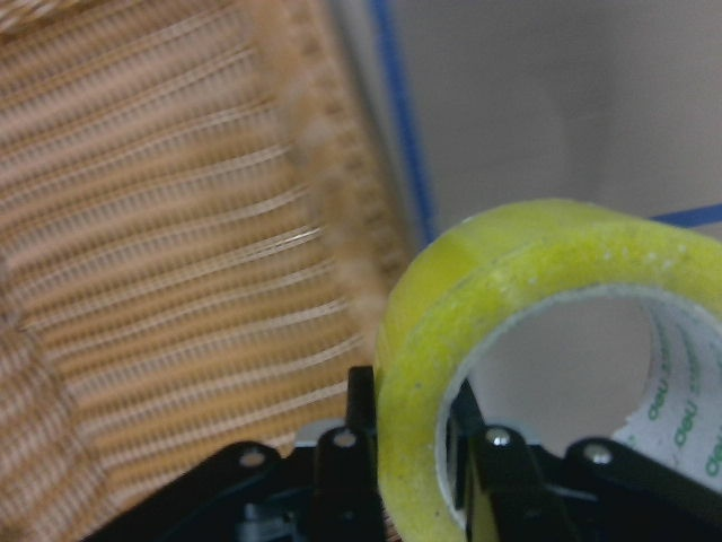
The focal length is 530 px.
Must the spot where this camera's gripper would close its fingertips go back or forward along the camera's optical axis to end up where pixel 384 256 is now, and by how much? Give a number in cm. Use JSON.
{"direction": "forward", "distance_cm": 10.1}

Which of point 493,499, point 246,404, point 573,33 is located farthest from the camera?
point 246,404

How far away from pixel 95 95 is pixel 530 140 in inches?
8.53

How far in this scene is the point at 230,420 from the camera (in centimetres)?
29.7

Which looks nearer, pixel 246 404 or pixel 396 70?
pixel 396 70

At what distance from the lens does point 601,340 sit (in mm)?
292

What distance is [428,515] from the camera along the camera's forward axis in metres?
0.13

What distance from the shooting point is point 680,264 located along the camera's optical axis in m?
0.12

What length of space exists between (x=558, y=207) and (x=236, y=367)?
0.20 m

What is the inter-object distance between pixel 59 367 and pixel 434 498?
0.800 ft

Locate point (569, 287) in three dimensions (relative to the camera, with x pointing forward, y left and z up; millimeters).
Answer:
(120, -45, -4)

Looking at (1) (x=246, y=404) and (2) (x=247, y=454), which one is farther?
(1) (x=246, y=404)

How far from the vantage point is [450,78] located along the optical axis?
260mm

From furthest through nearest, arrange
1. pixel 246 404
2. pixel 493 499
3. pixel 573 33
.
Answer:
pixel 246 404 → pixel 573 33 → pixel 493 499

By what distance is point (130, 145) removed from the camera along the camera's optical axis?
26.2 cm

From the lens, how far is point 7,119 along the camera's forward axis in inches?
10.19

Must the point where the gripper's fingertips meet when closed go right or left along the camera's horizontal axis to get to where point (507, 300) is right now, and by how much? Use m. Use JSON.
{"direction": "right", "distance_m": 0.020}

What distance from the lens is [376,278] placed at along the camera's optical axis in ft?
0.87

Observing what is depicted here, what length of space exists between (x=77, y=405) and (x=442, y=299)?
0.855 feet

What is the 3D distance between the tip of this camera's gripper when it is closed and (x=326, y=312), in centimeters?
12.9

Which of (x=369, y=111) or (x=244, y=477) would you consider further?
(x=369, y=111)

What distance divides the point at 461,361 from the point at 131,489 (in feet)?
0.87

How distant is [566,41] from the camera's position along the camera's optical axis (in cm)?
25.7

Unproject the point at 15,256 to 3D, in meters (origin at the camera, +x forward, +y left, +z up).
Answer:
(0.274, 0.185, 0.006)

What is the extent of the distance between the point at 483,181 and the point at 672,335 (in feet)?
0.43

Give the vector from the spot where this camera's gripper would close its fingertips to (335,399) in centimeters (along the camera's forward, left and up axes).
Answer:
(13.6, 3.1, -3.4)

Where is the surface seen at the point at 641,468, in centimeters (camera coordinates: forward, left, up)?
(10.0, -5.1, -3.8)
